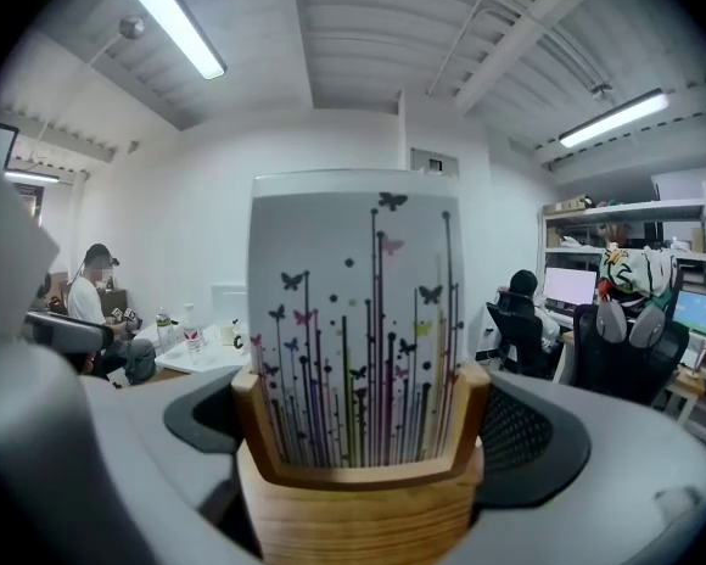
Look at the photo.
Q: Does the butterfly-printed card seen at (358,317) sit beyond the 4 cm mark from the camera? Return a boolean.
A: True
Q: What depth would a depth sensor at the camera report for the point at (313,365)? Roughly is fine.
A: Roughly 7 cm
Q: Need depth of the point at (407,285) from the camera. Roughly is fine.
A: Roughly 8 cm
Q: I want to know how far the point at (258,228) is from the camera. Roughly is fine.
A: Roughly 8 cm
Q: Tell me how far it is between the butterfly-printed card seen at (358,317) and the point at (435,185). Roughly is fine.
A: Roughly 7 cm
